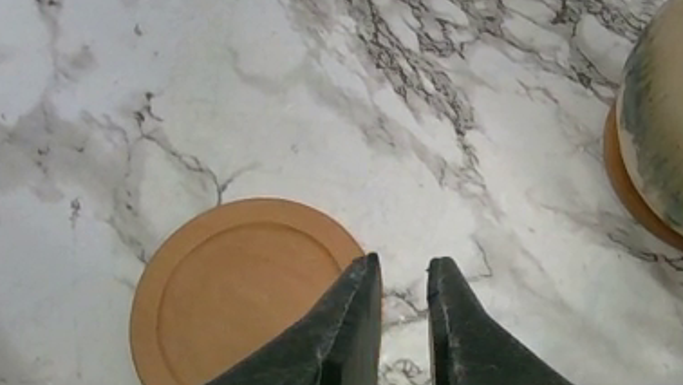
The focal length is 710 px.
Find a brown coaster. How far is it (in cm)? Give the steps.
Location: (253, 262)
Endpoints: (133, 351), (321, 214)
Apparent size = sqrt((321 - 133)**2 + (351 - 214)**2) = 233 px
True size ~ 8.3 cm
Depth = focal length * true size / apparent size = 710 * 8.3 / 233 = 25.3 cm
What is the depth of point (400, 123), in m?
0.30
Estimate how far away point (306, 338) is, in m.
0.10
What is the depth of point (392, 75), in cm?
30.5
